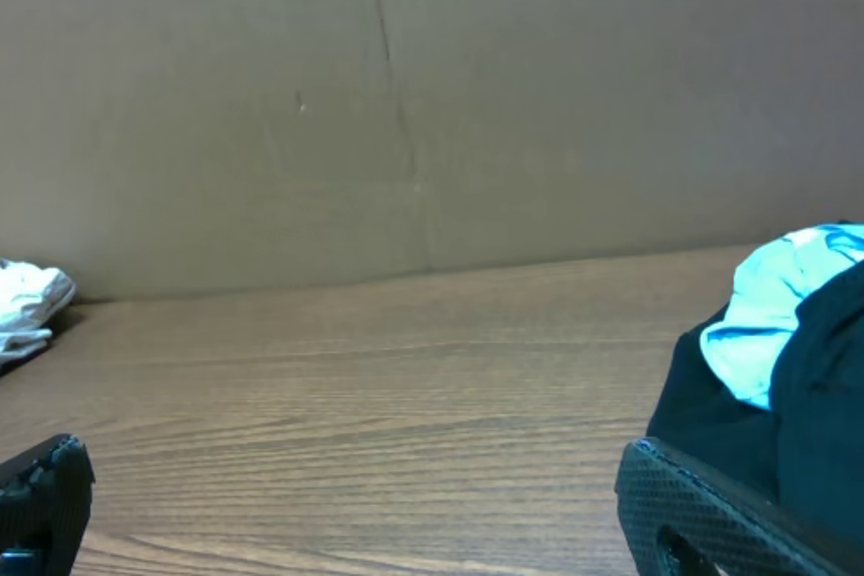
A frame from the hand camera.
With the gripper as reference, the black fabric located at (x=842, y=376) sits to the right.
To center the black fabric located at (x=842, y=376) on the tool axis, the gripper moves 29 cm to the right and 13 cm down.
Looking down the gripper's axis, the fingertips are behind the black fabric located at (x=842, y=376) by 20 cm.
